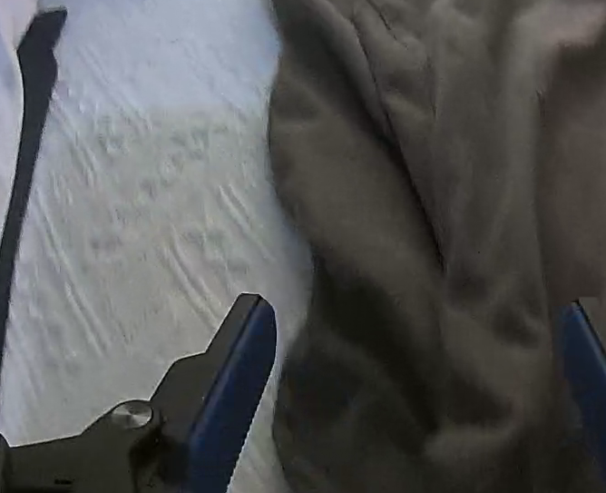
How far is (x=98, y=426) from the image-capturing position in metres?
0.082

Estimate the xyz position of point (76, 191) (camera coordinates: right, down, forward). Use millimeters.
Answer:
(-101, -21, 233)

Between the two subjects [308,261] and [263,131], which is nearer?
[308,261]

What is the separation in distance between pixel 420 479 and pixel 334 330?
52 millimetres

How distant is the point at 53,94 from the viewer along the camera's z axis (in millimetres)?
265

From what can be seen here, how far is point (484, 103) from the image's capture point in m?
0.192

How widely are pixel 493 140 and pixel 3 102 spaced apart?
22.5 cm

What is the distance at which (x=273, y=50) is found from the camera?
10.43 inches

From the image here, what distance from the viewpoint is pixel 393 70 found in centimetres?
22.1

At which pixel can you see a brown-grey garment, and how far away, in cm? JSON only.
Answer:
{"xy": [513, 220], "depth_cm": 16.1}

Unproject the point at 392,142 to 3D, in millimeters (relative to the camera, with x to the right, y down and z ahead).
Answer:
(33, -39, 206)

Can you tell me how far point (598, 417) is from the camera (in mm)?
84

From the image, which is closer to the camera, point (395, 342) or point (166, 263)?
point (395, 342)

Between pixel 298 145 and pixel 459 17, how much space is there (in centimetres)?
9.3

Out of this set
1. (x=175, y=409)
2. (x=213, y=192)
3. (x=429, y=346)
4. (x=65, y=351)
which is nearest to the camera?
(x=175, y=409)

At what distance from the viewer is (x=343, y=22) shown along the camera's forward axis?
0.240 m

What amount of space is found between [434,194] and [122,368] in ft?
0.414

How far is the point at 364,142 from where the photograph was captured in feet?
0.680

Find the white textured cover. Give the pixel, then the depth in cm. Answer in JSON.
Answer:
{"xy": [150, 156], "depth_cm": 23.8}
